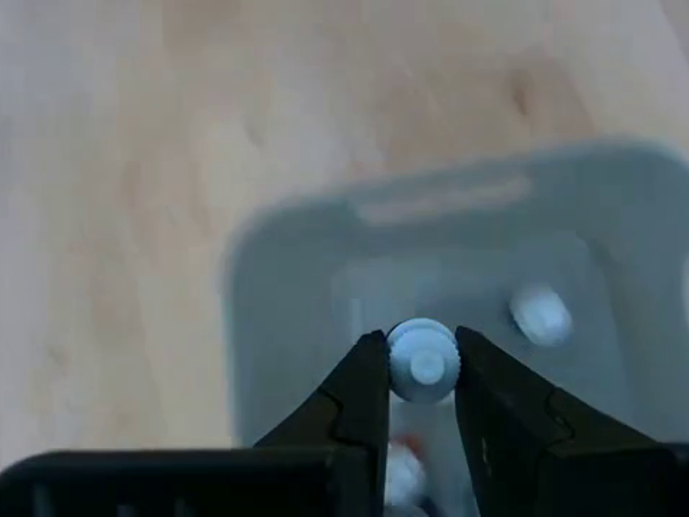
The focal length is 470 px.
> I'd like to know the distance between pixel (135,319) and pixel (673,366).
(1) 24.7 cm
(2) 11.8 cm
1
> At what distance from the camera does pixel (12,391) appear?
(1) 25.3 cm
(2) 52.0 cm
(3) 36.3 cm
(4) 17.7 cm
1
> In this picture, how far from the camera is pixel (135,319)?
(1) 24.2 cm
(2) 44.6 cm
1
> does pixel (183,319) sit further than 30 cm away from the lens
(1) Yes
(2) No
2
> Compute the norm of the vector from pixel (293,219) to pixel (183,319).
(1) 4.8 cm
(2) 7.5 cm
2
